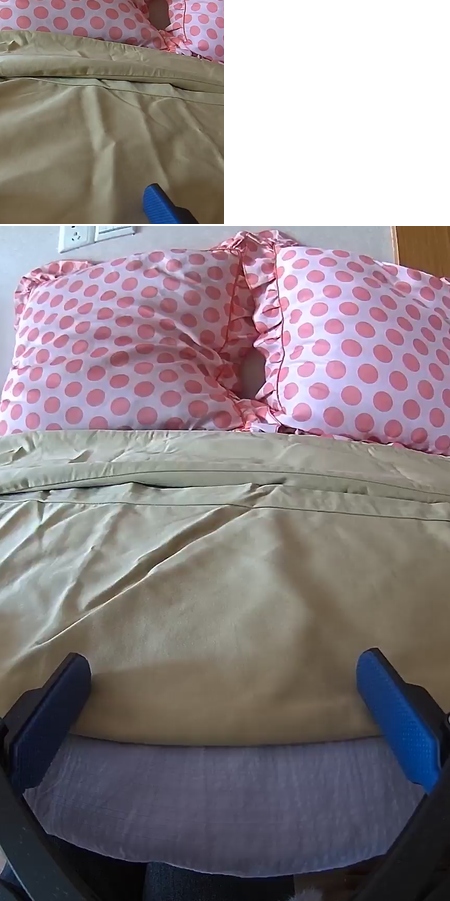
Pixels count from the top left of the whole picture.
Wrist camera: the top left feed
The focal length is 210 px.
Query: How far off is the surface at <49, 120> from whoever took this picture? Report lengths in cm. Format: JSON
Result: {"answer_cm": 16.4}
Query: How far off is the surface at <115, 111> from whoever took this picture? Report lengths in cm. Format: JSON
Result: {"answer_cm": 18.8}
Query: How far off is the surface at <40, 187> from whoever took this picture? Report lengths in cm. Format: JSON
Result: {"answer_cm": 11.0}
Query: How far off is the surface at <4, 12> from whoever took this picture? Report lengths in cm. Format: JSON
Result: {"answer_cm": 36.1}
Query: How far off is the surface at <150, 221> from whoever took this picture? Report lengths in cm. Format: JSON
Result: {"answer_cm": 10.3}
Query: How far off is the surface at <77, 69> from whoever took this picture? Report lengths in cm. Format: JSON
Result: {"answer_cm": 24.4}
